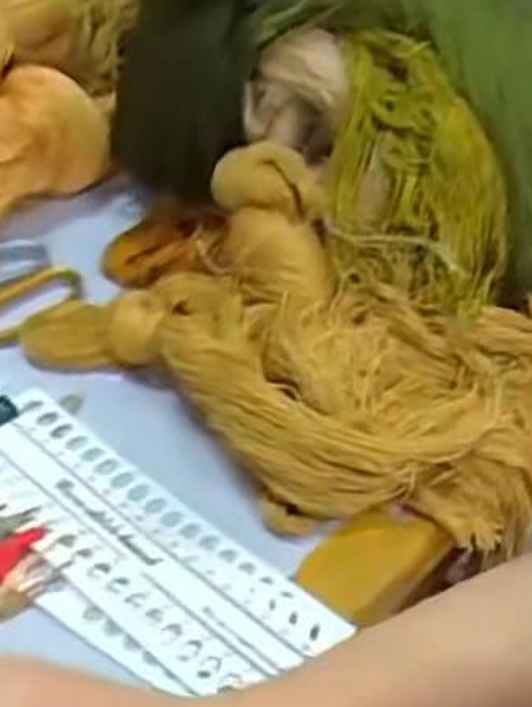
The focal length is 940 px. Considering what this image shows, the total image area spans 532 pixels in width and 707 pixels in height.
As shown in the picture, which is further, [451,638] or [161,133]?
[161,133]

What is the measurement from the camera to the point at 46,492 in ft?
1.73

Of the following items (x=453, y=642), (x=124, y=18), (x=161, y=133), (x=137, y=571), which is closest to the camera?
(x=453, y=642)

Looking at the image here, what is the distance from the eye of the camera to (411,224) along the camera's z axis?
600 mm

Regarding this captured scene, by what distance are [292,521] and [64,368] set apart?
7.50 inches

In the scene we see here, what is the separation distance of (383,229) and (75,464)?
240 mm

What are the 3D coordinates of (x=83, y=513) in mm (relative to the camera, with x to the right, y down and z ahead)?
(-98, 86, 515)

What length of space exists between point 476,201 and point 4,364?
0.31 m

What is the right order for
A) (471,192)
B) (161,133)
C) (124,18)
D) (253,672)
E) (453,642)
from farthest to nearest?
(124,18), (161,133), (471,192), (253,672), (453,642)

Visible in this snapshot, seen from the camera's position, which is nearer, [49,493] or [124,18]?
[49,493]

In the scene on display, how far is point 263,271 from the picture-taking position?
596 millimetres

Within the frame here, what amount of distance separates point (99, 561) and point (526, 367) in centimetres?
27.6

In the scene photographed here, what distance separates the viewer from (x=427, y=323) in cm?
58.9

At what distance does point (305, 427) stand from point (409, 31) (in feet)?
0.92

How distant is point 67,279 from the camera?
0.67 meters

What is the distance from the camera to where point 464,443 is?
50.2 centimetres

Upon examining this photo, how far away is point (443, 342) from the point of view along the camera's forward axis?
577mm

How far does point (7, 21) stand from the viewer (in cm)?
68.8

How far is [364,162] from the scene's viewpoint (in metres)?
0.61

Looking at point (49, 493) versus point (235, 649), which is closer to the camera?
point (235, 649)

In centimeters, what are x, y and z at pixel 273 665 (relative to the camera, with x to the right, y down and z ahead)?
(0.3, 14.8, 44.2)

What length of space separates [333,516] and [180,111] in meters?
0.30

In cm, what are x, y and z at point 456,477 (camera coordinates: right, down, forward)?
(10.7, 7.0, 51.8)
